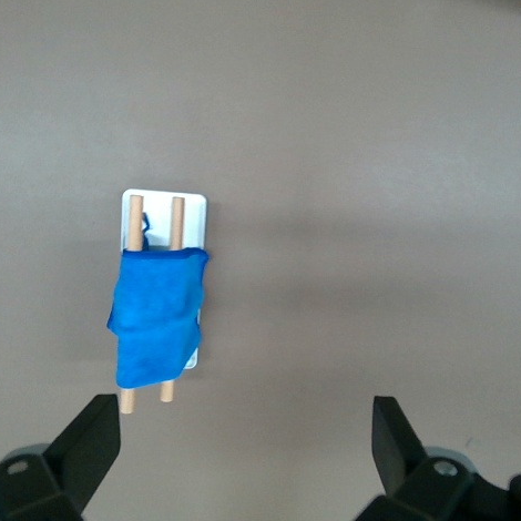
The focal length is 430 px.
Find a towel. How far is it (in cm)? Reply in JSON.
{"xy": [160, 285], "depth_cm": 46.4}
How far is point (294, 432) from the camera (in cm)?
65.1
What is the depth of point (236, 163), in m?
0.579
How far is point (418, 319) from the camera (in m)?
0.653
